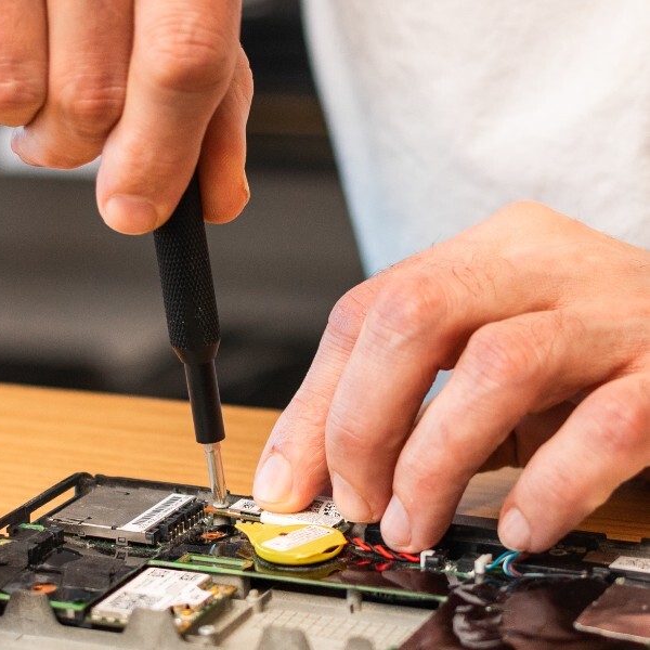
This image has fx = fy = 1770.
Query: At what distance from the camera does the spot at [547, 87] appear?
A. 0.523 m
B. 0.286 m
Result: A.
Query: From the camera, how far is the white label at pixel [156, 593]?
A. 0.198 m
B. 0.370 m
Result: B.
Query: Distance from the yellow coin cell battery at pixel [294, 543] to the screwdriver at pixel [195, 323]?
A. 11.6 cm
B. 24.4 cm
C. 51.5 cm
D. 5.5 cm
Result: D.
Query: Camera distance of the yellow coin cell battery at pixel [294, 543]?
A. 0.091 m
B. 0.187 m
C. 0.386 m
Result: C.
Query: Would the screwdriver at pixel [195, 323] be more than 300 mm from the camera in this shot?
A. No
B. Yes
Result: B.
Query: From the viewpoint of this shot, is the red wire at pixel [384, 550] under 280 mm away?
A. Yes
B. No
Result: B.
